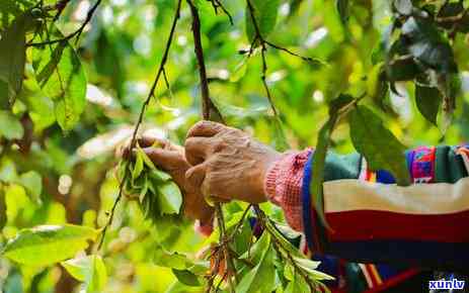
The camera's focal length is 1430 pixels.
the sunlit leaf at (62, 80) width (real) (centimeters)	6
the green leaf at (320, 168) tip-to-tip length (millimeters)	111
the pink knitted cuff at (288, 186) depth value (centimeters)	172
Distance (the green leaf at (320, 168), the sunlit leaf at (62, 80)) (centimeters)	47
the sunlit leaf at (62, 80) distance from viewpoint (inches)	70
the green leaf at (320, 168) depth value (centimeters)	144
